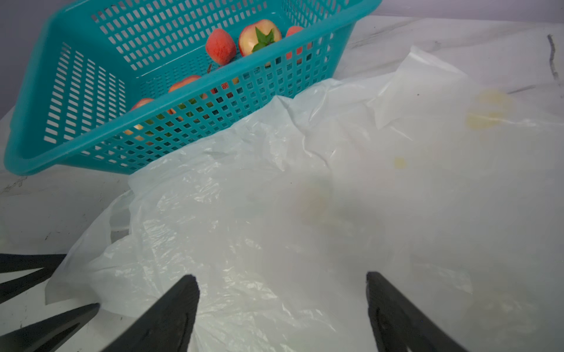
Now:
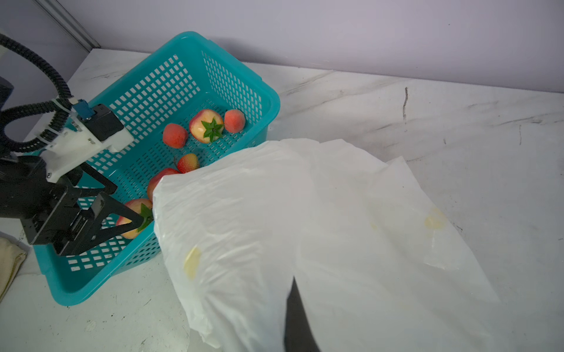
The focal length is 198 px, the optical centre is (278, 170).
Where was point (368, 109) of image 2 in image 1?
[487, 66]
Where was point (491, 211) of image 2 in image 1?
out of view
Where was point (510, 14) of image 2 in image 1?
out of view
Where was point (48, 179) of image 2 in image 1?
moved
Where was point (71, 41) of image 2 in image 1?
out of view
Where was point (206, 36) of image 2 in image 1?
out of view
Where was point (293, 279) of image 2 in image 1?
moved
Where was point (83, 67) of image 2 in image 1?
hidden
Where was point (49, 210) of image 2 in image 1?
moved
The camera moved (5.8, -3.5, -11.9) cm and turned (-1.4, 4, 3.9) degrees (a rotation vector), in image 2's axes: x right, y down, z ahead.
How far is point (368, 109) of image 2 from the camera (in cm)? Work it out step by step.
Match in image 1: (487, 66)
Lens distortion: small, but non-square pixels can throw off triangulation
Depth ≈ 37.2 cm
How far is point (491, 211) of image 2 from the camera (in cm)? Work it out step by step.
Match in image 1: out of view, so can't triangulate
Depth ≈ 28.5 cm
